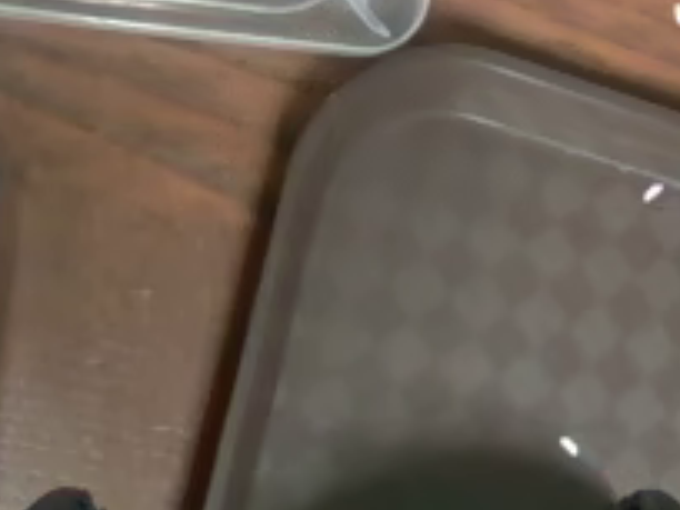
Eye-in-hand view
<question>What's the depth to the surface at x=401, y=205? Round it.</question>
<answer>28 centimetres.</answer>
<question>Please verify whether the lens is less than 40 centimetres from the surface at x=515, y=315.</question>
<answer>Yes.</answer>
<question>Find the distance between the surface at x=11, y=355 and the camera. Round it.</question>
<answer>26 centimetres.</answer>
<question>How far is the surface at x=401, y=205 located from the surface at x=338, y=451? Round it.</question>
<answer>6 centimetres.</answer>
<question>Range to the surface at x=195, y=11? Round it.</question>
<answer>27 centimetres.</answer>
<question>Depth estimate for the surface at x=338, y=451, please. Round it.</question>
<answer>28 centimetres.</answer>
